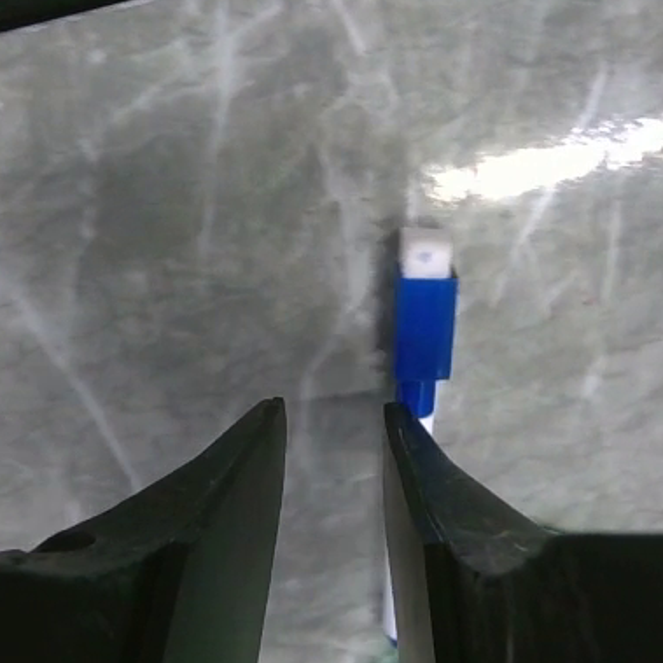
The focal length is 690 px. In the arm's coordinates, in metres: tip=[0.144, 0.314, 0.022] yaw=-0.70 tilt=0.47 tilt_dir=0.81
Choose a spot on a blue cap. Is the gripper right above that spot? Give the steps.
Blue cap: at (424, 326)
Going straight down, the gripper lands at: (330, 391)
Offset right in the picture ≈ 0.019 m
Offset up in the picture ≈ 0.020 m
Picture right, in the arm's axes = (cos(yaw), sin(yaw)) = (cos(-0.70), sin(-0.70)) = (0.765, -0.644)
Picture up, in the arm's axes = (-sin(yaw), cos(yaw)) = (0.644, 0.765)
Move = offset right × picture right + offset up × picture up = 0.019 × (0.765, -0.644) + 0.020 × (0.644, 0.765) = (0.027, 0.003) m
Target = tip + move = (0.144, 0.314) + (0.027, 0.003) = (0.171, 0.317) m
Distance to move = √(0.027² + 0.003²) = 0.027 m
Lined up (within 0.02 m)? 0.027 ≥ 0.02, so no
